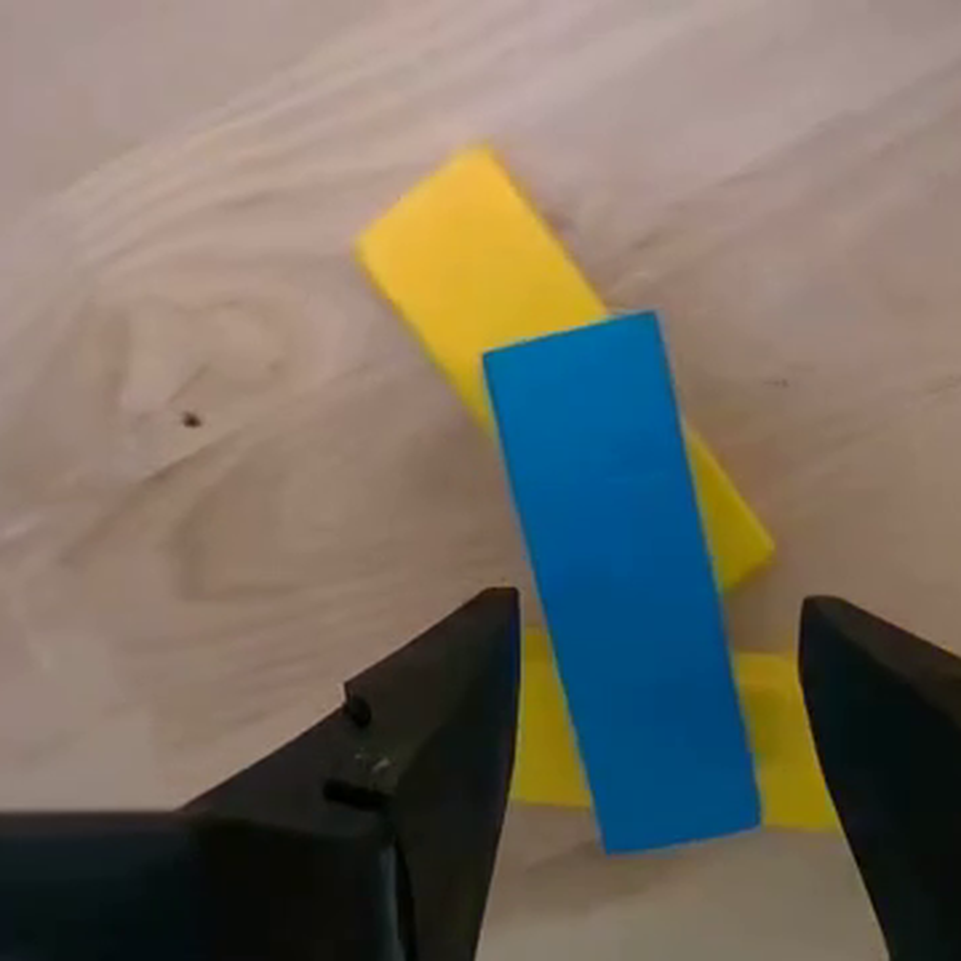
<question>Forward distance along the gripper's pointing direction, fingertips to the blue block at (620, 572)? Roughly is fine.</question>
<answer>approx. 1 cm</answer>
